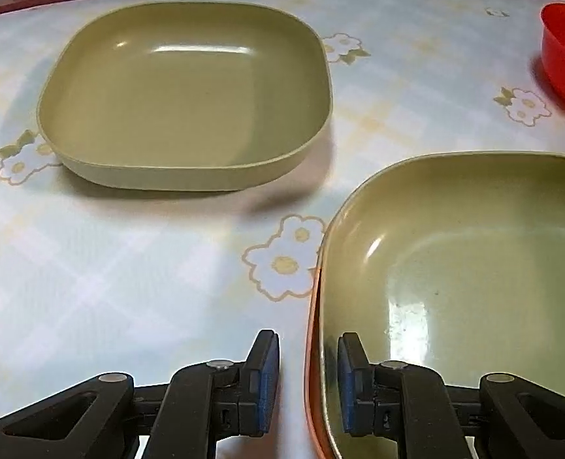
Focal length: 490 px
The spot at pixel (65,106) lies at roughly 0.23 m from the camera.
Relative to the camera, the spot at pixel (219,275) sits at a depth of 0.20 m.
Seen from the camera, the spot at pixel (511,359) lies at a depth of 0.17 m.
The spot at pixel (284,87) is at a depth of 0.27 m.
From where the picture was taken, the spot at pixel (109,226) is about 0.21 m away.
